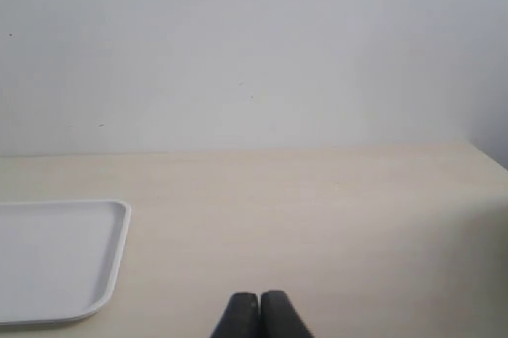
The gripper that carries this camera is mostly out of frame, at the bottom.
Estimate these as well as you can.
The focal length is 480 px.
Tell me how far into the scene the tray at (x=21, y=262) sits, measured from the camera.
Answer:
around 46 centimeters
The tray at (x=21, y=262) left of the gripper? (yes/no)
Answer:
yes
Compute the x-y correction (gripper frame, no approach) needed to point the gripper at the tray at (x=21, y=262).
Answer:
left: 21 centimeters and down: 15 centimeters
